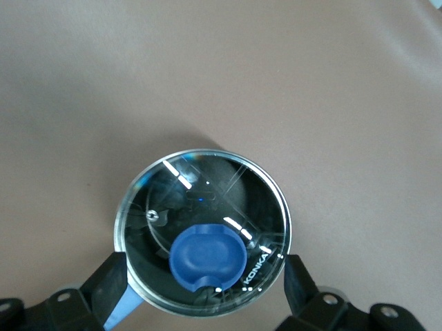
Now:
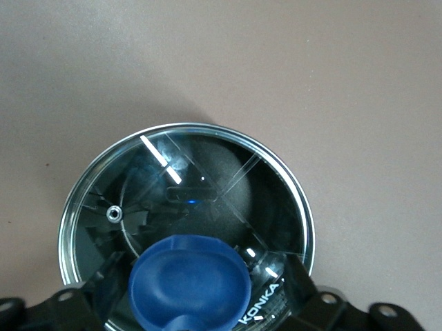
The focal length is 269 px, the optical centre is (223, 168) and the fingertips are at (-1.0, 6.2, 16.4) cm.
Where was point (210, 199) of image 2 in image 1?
[215, 199]
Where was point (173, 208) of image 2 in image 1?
[189, 206]
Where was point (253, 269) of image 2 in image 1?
[249, 245]
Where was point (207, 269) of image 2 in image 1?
[218, 245]
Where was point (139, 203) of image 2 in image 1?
[163, 205]
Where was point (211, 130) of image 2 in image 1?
[211, 152]
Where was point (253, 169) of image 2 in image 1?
[244, 173]
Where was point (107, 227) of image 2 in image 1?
[140, 225]
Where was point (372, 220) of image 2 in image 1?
[343, 203]
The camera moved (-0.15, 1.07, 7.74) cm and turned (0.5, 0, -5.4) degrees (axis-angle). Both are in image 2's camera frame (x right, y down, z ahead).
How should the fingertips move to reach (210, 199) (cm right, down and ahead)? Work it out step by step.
Same point in image 1: (215, 199)
Lens distortion: small
Without the rotation = (215, 199) rotated by (-0.5, 0, 5.4) degrees = (212, 200)
Disparity in x = 212 - 210 = 2 px, too small to triangulate
Depth ~ 24.2 cm
Right of the camera = (x - centre x) * depth / focal length = (210 - 223) * 24.2 / 269 = -1.2 cm
Down from the camera = (y - centre y) * depth / focal length = (199 - 168) * 24.2 / 269 = 2.8 cm
From the fingertips = (right, down, depth) - fingertips = (-1.2, 2.8, 24.2) - (-1.0, 6.2, 16.4) = (-0.2, -3.4, 7.8) cm
Would the fingertips close on that exact spot? no
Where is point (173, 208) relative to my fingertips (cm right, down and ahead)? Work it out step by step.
Same point in image 1: (189, 206)
Lens distortion: small, but the parallax is too slight for a reliable depth
Depth ~ 23.7 cm
Right of the camera = (x - centre x) * depth / focal length = (173 - 223) * 23.7 / 269 = -4.4 cm
Down from the camera = (y - centre y) * depth / focal length = (208 - 168) * 23.7 / 269 = 3.5 cm
From the fingertips = (right, down, depth) - fingertips = (-4.4, 3.5, 23.7) - (-1.0, 6.2, 16.4) = (-3.4, -2.7, 7.3) cm
Would the fingertips close on that exact spot? no
